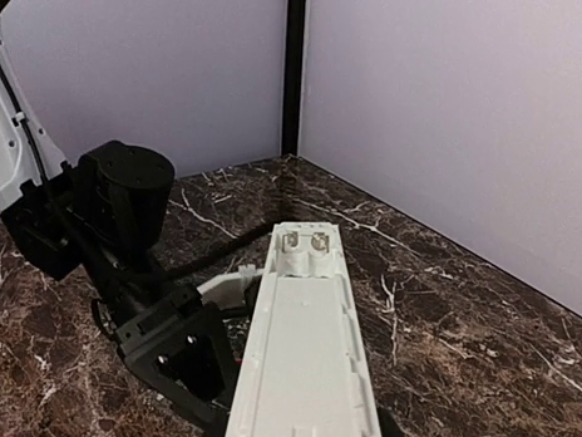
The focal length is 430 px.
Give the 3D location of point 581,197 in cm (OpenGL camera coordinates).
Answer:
(40.7, 2.7, -50.8)

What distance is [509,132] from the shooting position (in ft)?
1.909

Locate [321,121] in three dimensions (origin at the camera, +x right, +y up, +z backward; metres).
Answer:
(0.069, 0.218, -0.949)

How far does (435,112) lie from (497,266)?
11.02 inches

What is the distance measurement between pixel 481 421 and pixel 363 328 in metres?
0.179

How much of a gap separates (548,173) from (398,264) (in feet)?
0.863

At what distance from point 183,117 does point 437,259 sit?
57.2cm

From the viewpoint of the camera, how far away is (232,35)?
855 millimetres

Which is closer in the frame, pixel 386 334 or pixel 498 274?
pixel 386 334

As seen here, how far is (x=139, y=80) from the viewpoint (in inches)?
30.40

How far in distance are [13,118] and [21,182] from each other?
2.20 inches

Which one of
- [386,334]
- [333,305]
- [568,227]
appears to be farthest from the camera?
[568,227]

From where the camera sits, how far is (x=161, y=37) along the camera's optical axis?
761 mm

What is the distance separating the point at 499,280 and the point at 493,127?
0.234 m

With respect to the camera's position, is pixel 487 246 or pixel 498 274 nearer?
pixel 498 274

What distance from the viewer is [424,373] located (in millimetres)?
436

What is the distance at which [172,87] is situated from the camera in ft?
2.689

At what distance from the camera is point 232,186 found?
0.832 metres

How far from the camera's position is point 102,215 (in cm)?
28.6

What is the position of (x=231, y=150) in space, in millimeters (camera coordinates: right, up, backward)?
(-136, 155, -966)

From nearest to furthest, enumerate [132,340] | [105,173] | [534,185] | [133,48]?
[132,340], [105,173], [534,185], [133,48]

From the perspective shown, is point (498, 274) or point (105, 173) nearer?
point (105, 173)

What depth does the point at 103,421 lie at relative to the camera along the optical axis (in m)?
0.358
